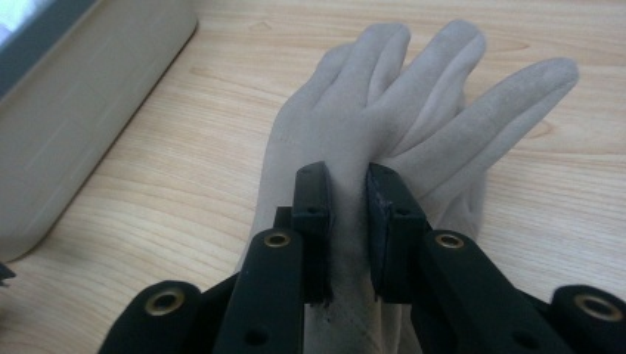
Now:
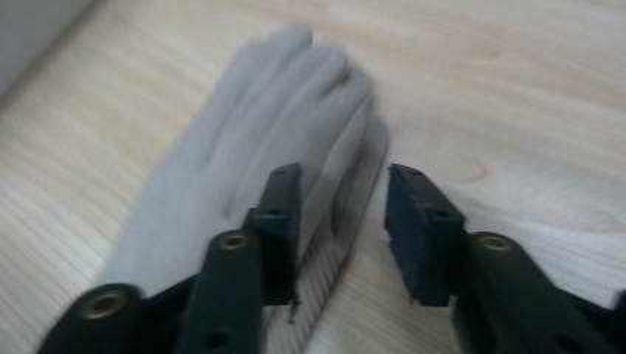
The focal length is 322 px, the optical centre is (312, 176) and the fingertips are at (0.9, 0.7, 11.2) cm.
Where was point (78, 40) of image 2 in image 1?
[163, 93]
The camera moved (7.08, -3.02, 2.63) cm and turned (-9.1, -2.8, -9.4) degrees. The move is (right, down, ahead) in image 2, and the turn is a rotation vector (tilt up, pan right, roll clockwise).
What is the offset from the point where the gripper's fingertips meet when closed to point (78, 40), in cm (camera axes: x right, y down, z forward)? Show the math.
In image 1: (163, 93)
Lens distortion: small
Corrected for the turn = (163, 93) rotated by (9.1, 2.8, 9.4) degrees = (194, 15)
Parallax in x = 194 - 78 = 116 px
Pixels from centre = 194 - 312 = -118 px
Depth = (focal length · move right - pixels from centre · move ahead) / parallax = (322 · 7.08 - (-118) · 2.63) / 116 = (2279.76 - (-310.34)) / 116 = 2590.1 / 116 = 22.3 cm
Right of the camera ≈ -16.4 cm
Down from the camera ≈ -9.5 cm
Offset = (right, down, depth) - fingertips = (-16.4, -9.5, 22.3) - (0.9, 0.7, 11.2) = (-17.3, -10.2, 11.1) cm
Between the fingers? no
